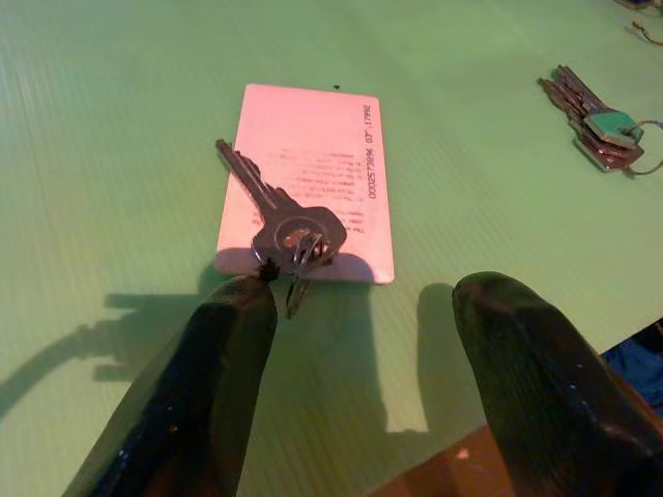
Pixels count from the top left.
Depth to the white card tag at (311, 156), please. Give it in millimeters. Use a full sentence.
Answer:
From the viewpoint of this photo, the white card tag at (311, 156) is 140 millimeters away.
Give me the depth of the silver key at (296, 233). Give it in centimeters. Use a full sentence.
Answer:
The silver key at (296, 233) lies at roughly 12.3 centimeters from the camera.
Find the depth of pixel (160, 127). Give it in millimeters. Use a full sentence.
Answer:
From where the picture was taken, pixel (160, 127) is about 145 millimeters away.
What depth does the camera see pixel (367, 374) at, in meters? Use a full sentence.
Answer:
From the lens, pixel (367, 374) is about 0.112 meters away.
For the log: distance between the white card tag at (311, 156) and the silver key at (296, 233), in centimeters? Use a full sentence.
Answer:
The vector from the white card tag at (311, 156) to the silver key at (296, 233) has a length of 3.1 centimeters.
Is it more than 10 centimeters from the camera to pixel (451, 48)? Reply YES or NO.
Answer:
YES.
